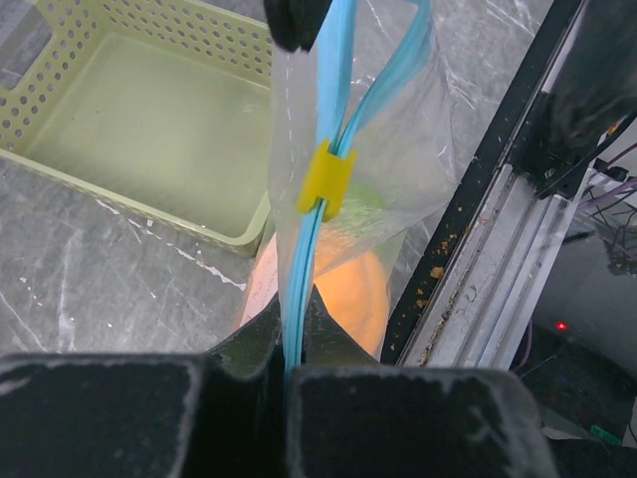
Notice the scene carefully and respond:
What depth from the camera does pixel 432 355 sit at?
1.208ft

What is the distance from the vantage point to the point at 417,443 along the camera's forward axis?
0.032m

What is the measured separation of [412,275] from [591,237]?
660mm

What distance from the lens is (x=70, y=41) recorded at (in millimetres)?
408

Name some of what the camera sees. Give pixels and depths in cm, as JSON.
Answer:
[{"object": "yellow slider", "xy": [325, 179], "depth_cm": 7.8}, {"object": "metal rail", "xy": [488, 249], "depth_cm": 40.1}]

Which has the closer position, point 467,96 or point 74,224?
point 74,224

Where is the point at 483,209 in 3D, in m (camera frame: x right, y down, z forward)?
(0.176, -0.034, 0.413)

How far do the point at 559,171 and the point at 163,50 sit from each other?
1.518 feet

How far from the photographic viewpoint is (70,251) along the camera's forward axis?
0.380 meters

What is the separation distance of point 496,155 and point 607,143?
111 millimetres

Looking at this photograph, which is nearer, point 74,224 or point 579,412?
point 74,224

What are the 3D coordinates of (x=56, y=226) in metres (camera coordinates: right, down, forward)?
(-0.262, -0.015, 0.386)

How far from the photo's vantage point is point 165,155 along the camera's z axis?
0.410 m

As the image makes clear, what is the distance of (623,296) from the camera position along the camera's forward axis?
0.795 meters

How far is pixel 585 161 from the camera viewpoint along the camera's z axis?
0.420m

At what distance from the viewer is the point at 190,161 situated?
40.9cm

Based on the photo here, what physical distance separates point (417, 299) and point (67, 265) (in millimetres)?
348

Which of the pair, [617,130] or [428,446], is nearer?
[428,446]
